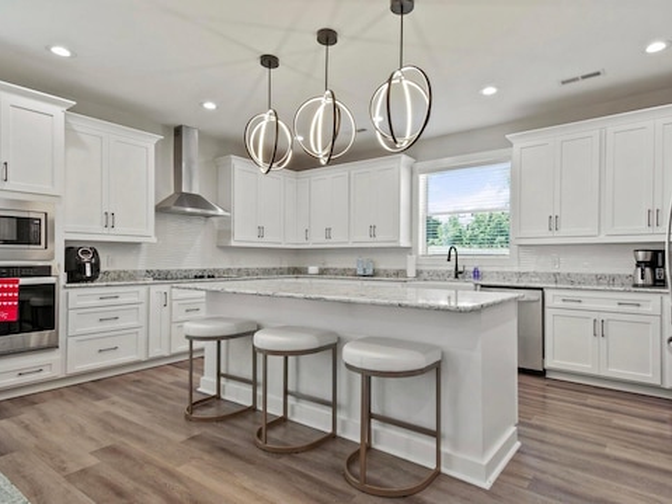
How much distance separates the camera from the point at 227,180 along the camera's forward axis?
18.5ft

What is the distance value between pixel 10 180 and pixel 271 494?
10.6 ft

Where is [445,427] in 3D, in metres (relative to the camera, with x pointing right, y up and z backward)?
(0.59, -0.95, -2.28)

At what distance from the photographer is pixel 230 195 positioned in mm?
5590

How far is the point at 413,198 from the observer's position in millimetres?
5560

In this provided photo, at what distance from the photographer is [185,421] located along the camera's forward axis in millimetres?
2998

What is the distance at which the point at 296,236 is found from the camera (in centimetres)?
634

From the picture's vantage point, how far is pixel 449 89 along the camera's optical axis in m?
3.92

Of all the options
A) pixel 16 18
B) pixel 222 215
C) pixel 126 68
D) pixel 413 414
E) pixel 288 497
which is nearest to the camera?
pixel 288 497

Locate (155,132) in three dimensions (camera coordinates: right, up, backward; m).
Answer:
(-2.12, 1.40, -5.13)

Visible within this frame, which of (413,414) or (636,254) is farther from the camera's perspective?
(636,254)

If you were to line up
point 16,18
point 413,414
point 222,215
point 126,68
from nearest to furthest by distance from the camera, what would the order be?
point 413,414
point 16,18
point 126,68
point 222,215

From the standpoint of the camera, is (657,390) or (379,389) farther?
(657,390)

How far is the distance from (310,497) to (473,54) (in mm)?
3166

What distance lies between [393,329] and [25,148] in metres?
3.36

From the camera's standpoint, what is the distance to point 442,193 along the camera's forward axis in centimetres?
541

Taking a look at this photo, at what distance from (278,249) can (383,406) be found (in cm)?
437

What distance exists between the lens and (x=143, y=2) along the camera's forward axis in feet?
8.84

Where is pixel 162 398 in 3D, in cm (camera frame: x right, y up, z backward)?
(-140, -118, -354)

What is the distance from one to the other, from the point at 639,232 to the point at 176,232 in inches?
194

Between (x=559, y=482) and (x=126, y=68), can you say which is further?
(x=126, y=68)

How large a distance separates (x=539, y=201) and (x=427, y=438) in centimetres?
290

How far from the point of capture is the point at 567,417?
9.69 ft
